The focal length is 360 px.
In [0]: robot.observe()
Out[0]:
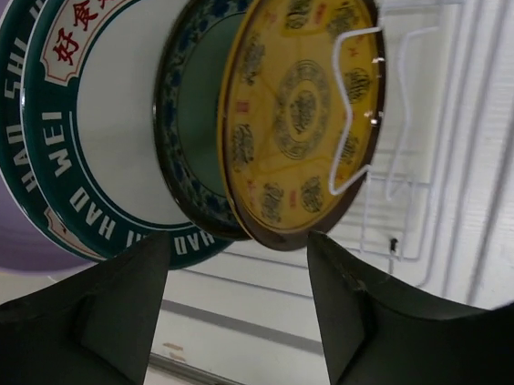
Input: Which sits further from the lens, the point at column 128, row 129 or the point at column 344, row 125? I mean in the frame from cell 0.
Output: the point at column 344, row 125
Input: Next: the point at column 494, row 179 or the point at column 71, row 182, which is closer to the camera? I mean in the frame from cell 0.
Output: the point at column 71, row 182
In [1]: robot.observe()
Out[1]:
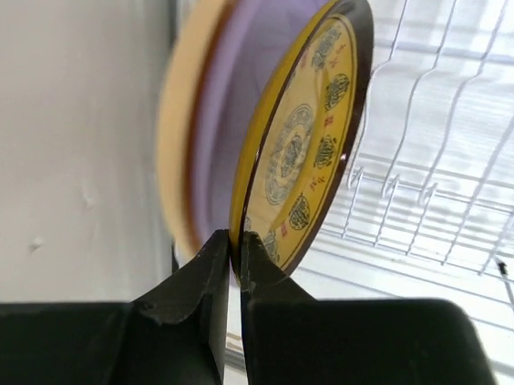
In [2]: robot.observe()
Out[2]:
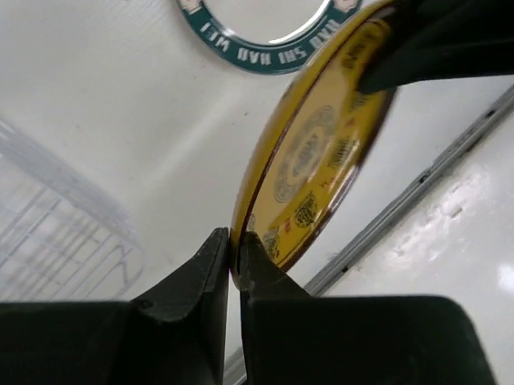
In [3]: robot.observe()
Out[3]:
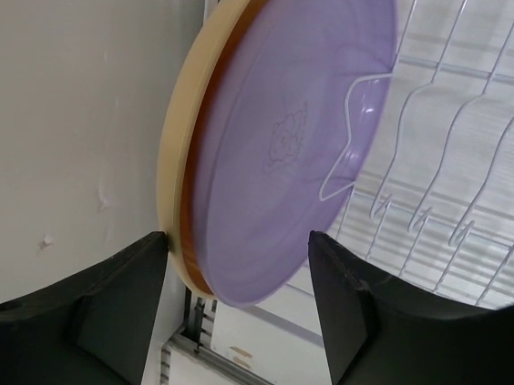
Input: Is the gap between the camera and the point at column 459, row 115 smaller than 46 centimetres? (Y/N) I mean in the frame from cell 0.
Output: Y
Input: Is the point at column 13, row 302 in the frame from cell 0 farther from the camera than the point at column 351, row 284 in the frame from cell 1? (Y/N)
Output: N
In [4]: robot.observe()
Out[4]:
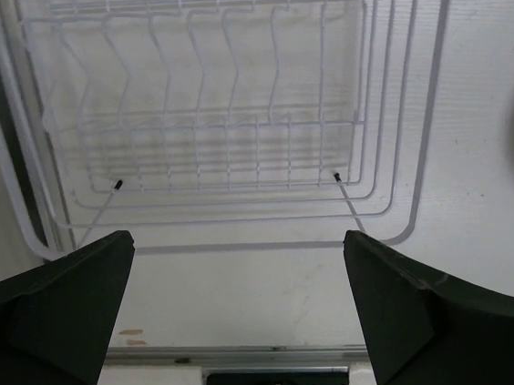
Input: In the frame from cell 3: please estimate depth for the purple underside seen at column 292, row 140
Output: approx. 22.2 centimetres
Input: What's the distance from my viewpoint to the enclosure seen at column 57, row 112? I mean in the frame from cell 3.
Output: approx. 24.4 centimetres
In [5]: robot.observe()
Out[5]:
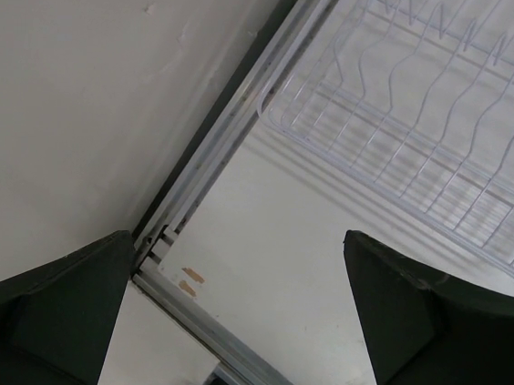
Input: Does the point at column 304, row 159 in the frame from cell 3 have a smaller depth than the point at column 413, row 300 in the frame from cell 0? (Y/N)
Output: N
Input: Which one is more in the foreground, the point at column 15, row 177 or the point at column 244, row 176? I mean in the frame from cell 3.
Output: the point at column 244, row 176
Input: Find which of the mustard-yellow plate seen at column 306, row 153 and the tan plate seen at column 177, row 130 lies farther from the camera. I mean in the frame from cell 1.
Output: the mustard-yellow plate
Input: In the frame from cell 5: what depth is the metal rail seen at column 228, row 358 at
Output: approx. 42.0 centimetres
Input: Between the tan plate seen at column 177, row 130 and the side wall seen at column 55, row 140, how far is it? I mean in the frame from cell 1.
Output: approx. 17.5 centimetres
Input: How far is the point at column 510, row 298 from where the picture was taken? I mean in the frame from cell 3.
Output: approx. 29.4 centimetres
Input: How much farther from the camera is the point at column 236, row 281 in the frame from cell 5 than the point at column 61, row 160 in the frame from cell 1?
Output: 14.6 centimetres
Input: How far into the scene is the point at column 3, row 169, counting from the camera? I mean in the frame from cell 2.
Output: approx. 32.6 centimetres
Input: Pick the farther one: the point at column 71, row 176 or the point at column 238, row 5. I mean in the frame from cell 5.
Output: the point at column 238, row 5
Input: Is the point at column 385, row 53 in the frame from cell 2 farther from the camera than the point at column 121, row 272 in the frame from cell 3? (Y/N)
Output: Y
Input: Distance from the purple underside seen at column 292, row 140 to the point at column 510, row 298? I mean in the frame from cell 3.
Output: approx. 23.4 centimetres
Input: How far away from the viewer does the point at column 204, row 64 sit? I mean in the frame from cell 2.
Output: approx. 34.2 centimetres
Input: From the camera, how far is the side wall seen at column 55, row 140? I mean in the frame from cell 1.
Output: approx. 26.8 centimetres
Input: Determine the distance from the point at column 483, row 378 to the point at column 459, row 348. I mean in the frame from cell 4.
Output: approx. 0.6 centimetres
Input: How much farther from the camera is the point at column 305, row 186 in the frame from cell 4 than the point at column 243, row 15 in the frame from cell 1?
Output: 24.3 centimetres
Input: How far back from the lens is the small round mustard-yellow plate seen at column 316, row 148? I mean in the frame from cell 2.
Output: approx. 21.1 centimetres
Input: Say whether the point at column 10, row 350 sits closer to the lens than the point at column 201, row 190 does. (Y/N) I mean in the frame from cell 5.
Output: Y
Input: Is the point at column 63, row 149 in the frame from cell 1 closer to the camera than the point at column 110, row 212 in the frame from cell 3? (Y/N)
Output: Y
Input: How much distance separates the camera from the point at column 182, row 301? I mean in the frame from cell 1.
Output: approx. 7.6 centimetres
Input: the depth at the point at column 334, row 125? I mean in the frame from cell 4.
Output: approx. 35.8 centimetres
